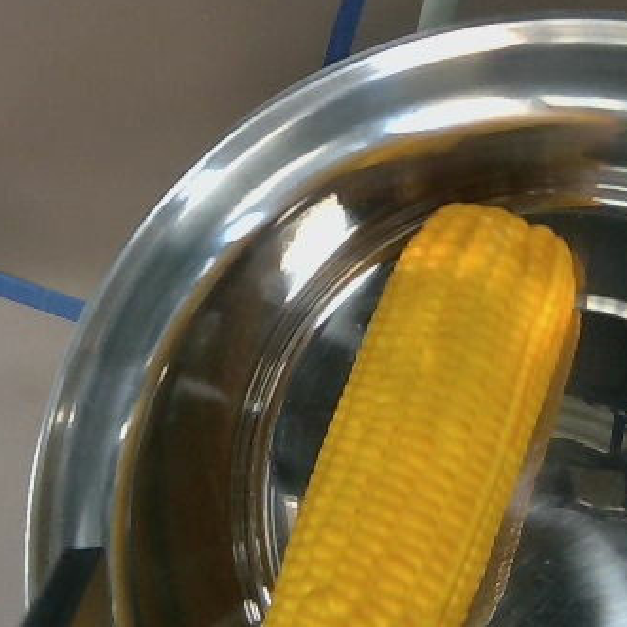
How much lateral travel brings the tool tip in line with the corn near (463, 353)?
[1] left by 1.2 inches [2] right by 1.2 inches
[2]
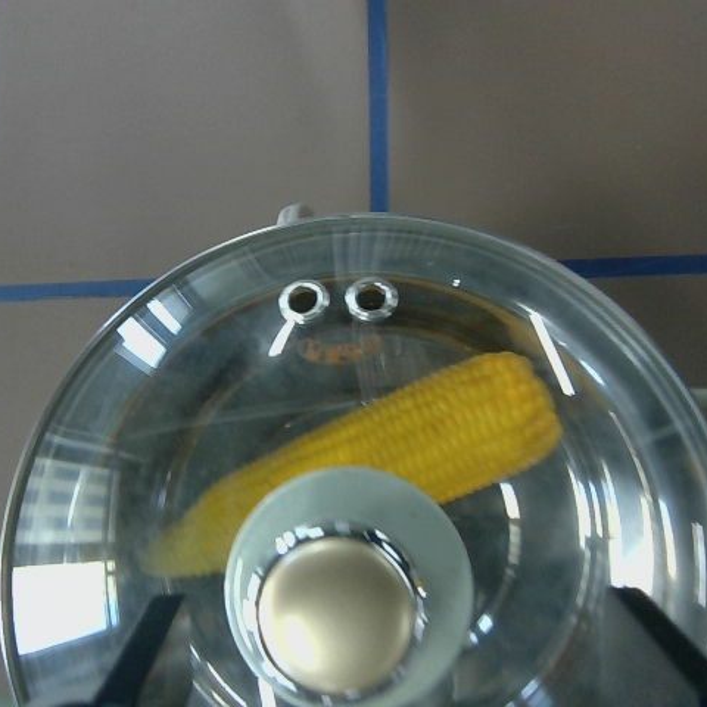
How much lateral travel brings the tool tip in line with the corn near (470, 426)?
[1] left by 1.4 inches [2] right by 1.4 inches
[2]
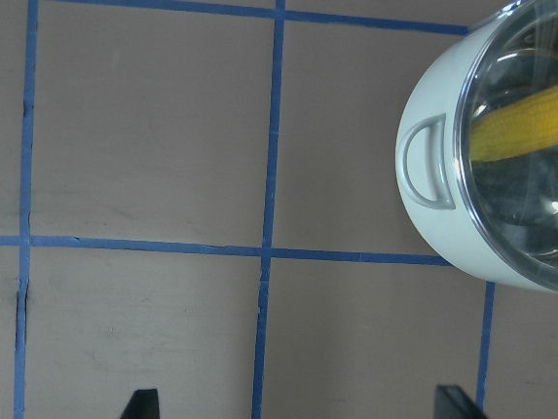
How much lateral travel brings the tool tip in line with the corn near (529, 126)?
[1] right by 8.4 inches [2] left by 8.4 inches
[1]
